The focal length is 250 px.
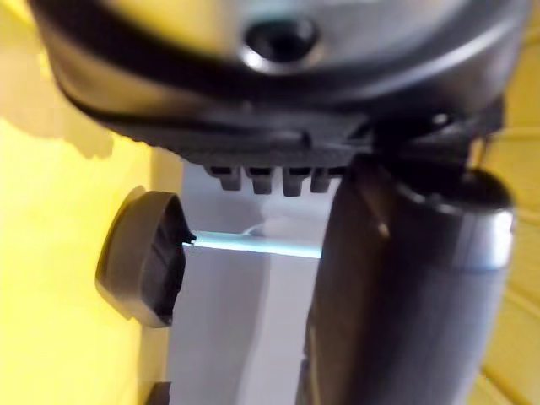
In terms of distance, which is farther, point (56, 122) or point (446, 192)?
point (56, 122)

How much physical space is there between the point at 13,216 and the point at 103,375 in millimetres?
238

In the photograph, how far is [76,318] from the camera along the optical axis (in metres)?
0.219

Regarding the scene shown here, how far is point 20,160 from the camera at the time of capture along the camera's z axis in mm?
141

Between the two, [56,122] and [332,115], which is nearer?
[332,115]

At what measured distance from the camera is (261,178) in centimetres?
10.9

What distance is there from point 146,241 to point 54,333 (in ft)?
0.338

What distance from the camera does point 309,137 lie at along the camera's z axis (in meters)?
0.056

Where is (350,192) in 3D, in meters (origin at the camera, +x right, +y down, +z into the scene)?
(0.017, -0.005, 0.061)

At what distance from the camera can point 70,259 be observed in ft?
0.662

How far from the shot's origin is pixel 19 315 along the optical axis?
0.498 feet

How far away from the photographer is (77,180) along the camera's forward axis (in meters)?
0.199

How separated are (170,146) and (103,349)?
12.81 inches

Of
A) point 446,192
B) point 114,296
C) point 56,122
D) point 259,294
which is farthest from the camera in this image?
point 259,294

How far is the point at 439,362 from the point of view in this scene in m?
0.053

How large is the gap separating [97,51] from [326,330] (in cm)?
7.8

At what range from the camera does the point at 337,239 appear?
65 millimetres

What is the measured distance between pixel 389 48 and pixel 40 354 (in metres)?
0.261

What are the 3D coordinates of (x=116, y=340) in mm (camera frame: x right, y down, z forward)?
(-207, 156, 314)

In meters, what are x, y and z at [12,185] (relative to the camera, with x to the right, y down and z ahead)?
(-0.149, -0.017, 0.137)

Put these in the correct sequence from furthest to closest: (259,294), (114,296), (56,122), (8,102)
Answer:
1. (259,294)
2. (114,296)
3. (56,122)
4. (8,102)

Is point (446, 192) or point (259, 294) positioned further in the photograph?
point (259, 294)

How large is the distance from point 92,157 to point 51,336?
144 mm
